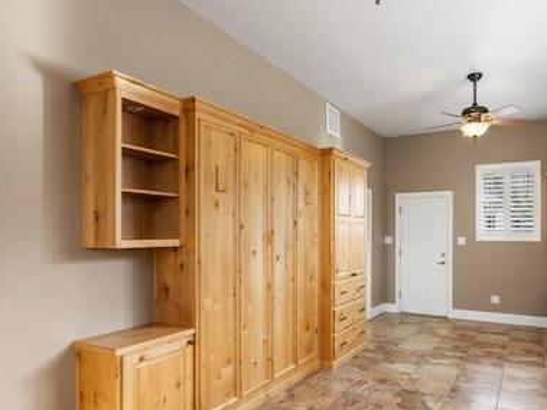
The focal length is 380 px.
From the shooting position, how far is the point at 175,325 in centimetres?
274

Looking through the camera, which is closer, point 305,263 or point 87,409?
point 87,409

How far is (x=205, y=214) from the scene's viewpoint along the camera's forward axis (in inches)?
110

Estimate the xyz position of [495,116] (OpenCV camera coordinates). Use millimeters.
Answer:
(2489, -996, 3992)

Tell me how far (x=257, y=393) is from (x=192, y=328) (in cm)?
95

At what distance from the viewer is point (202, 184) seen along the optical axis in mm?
2789

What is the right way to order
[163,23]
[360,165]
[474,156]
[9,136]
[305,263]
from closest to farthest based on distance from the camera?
[9,136]
[163,23]
[305,263]
[360,165]
[474,156]

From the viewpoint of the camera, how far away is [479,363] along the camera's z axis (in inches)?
148

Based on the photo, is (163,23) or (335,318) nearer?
(163,23)

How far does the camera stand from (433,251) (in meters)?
6.16

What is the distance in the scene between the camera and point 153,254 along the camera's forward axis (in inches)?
114

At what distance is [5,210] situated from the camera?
224 centimetres

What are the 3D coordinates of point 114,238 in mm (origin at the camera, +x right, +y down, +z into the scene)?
(-875, 207, 2363)

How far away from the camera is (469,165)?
5.89 meters

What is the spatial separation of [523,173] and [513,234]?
959mm

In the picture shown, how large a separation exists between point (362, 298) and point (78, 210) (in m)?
3.23

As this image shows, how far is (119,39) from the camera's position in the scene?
284cm

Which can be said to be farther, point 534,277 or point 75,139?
point 534,277

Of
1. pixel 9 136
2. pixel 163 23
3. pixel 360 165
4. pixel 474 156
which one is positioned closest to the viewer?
pixel 9 136

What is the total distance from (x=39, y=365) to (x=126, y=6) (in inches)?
90.9

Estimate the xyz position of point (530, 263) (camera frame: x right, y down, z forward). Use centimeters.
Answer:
(395, 89, 522)

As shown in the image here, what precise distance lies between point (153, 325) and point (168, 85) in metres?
1.75

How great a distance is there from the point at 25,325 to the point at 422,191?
5723mm
